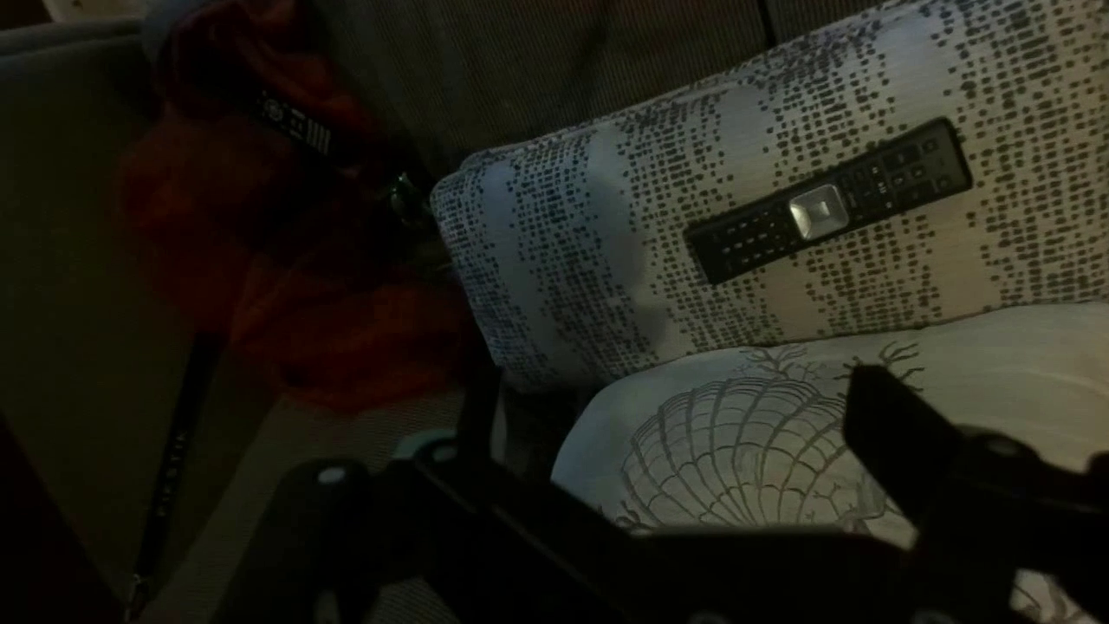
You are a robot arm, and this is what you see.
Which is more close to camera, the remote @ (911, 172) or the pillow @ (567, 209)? remote
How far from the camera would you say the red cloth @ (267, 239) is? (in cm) 85.6
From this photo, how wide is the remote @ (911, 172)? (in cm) 4.5
